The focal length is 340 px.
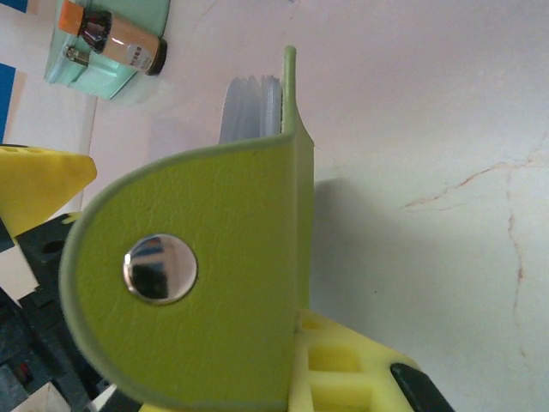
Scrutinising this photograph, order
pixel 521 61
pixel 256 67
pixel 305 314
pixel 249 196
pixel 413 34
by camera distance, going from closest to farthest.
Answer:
pixel 249 196 < pixel 305 314 < pixel 521 61 < pixel 413 34 < pixel 256 67

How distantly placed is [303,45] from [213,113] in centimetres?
10.1

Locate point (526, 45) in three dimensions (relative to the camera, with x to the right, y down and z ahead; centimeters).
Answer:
(8.3, -5.3, 11.0)

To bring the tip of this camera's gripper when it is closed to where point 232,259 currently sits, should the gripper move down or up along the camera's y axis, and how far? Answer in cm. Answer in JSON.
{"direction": "up", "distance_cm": 2.5}

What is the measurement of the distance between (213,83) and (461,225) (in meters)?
0.226

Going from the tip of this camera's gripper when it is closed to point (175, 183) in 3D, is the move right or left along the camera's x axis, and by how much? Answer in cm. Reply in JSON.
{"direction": "left", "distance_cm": 1.7}

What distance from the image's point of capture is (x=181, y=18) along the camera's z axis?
0.357m

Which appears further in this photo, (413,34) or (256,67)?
(256,67)

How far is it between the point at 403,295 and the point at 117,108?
0.509 m

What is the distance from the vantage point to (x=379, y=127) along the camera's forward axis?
14.9cm

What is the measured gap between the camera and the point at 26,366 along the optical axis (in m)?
0.114

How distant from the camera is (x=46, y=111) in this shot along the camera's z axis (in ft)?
2.049

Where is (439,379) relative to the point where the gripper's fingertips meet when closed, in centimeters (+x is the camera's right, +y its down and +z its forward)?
(5.6, 2.6, 2.2)

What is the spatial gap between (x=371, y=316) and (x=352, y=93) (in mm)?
103

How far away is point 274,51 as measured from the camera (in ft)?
0.714

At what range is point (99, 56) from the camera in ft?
1.280

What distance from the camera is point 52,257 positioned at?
0.315ft

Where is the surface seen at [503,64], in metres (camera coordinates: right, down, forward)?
(0.079, -0.048, 0.114)

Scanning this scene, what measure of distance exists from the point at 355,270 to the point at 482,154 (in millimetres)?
67

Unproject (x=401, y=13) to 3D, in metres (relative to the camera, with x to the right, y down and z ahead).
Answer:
(0.057, -0.086, 0.148)

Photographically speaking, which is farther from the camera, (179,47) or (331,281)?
(179,47)

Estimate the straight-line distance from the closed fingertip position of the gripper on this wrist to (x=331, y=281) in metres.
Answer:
0.068

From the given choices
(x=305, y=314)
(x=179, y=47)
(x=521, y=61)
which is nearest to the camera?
(x=305, y=314)

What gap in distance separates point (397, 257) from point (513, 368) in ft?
0.161

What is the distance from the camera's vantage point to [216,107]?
10.52 inches

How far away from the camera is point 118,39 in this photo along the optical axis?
34.1 cm

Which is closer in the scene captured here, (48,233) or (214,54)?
(48,233)
